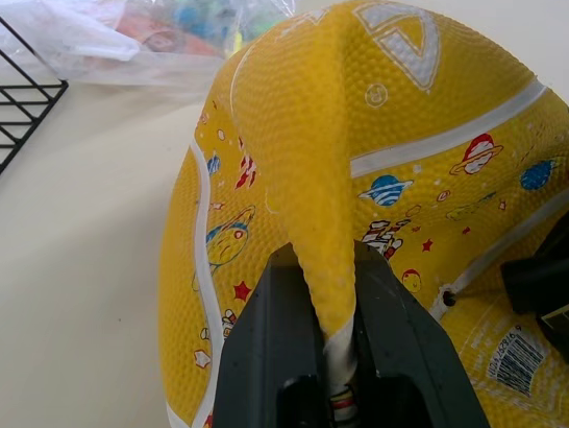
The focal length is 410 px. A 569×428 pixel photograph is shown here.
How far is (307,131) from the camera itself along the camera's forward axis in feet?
0.239

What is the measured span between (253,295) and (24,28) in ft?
1.333

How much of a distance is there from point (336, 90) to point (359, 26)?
0.020 metres

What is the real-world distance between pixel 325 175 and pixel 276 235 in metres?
0.039

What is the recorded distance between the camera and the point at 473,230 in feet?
0.462

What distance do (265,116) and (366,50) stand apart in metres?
0.027

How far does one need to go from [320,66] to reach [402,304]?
45 millimetres

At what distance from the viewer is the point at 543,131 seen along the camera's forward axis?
127 mm

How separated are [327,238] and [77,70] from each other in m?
0.371

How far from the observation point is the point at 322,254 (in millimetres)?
67

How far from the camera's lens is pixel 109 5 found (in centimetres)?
44.5

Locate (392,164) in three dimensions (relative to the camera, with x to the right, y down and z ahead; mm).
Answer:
(28, -13, 108)

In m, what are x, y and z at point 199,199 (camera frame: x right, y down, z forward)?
(-0.029, -0.005, 0.141)

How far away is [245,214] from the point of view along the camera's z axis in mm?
119

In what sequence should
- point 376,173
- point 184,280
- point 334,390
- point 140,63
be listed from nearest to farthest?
1. point 334,390
2. point 376,173
3. point 184,280
4. point 140,63

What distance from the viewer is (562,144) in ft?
0.438

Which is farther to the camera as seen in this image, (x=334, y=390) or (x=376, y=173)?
(x=376, y=173)

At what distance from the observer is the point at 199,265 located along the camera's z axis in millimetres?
127

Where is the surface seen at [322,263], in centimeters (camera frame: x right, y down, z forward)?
(0.6, 0.8, 6.7)

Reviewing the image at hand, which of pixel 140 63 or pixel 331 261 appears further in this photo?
pixel 140 63

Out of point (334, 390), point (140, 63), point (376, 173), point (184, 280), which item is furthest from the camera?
point (140, 63)

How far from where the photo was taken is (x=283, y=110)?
0.251ft

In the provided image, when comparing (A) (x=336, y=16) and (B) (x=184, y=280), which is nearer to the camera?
(A) (x=336, y=16)
